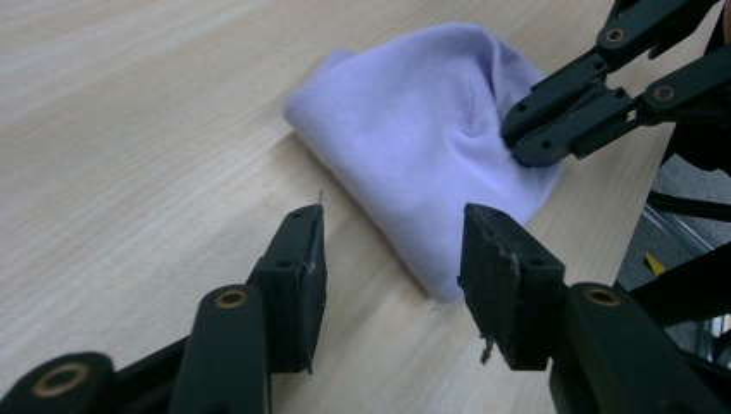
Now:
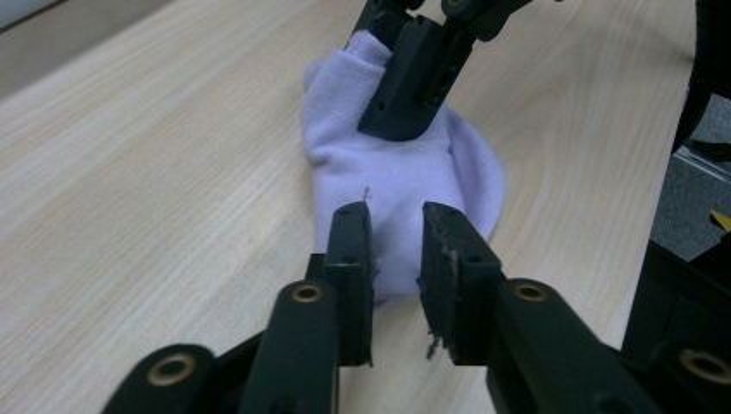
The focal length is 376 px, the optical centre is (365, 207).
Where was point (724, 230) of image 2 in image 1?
[653, 273]
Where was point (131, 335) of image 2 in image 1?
[130, 256]
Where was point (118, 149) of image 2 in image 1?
[135, 63]
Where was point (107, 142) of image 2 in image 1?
[125, 53]
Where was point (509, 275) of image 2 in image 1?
hidden
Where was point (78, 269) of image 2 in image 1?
[79, 178]
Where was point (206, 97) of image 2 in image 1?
[234, 32]
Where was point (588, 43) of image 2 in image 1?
hidden
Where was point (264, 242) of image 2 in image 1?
[277, 189]
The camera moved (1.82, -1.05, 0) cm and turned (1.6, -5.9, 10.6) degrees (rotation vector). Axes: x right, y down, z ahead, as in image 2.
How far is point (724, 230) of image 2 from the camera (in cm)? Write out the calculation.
In image 1: (653, 273)
Lens distortion: small
Corrected for the turn = (653, 273) rotated by (-1.6, 5.9, -10.6) degrees = (730, 227)
Disparity in x = 730 - 724 = 6 px, too small to triangulate
Depth by eye ~ 103.3 cm
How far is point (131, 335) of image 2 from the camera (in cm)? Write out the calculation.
In image 1: (130, 256)
Lens distortion: small
Corrected for the turn = (130, 256) rotated by (-1.6, 5.9, -10.6) degrees = (192, 301)
Disparity in x = 192 - 131 = 61 px
Pixels from centre = 192 - 365 = -173 px
Depth = (focal length * move right - pixels from centre * move ahead) / disparity = (376 * 1.82 - (-173) * 0) / 61 = (684.32 - 0) / 61 = 684.32 / 61 = 11.2 cm
